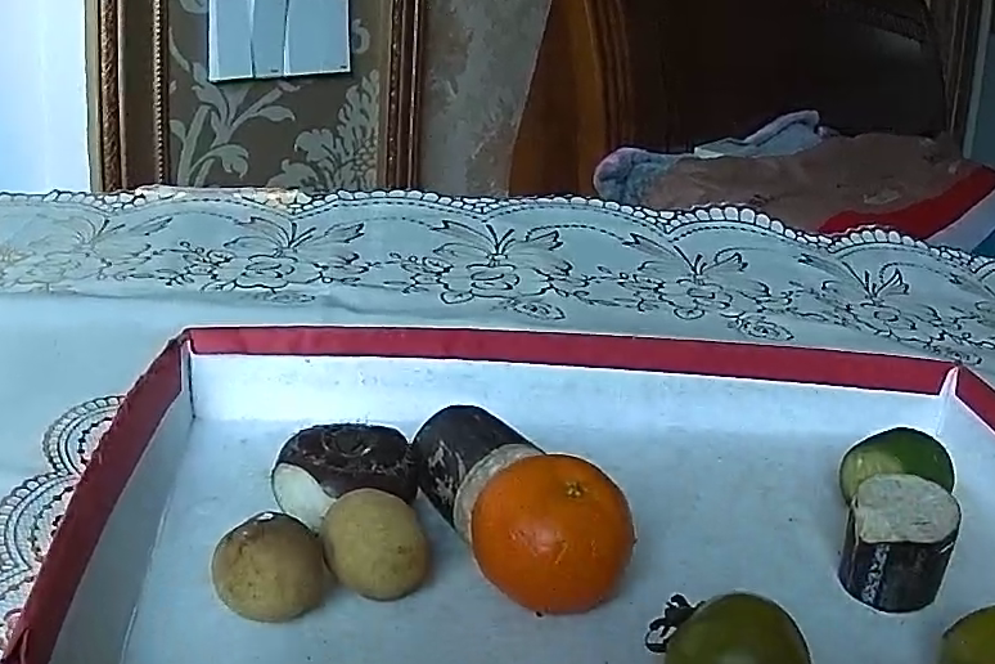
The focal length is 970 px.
### is a 2 centimetres opening between the fingers too small for the orange @ 552,528? True or false?
True.

### Using the wooden headboard @ 696,28 as the anchor, which vertical direction in the image is the orange @ 552,528? Answer up or down.
down

### Is the wooden headboard @ 696,28 supposed to come closer to the camera or go farther from the camera to get to the orange @ 552,528?
closer

### what sideways direction should the wooden headboard @ 696,28 move in to be centred in the image horizontally?
left

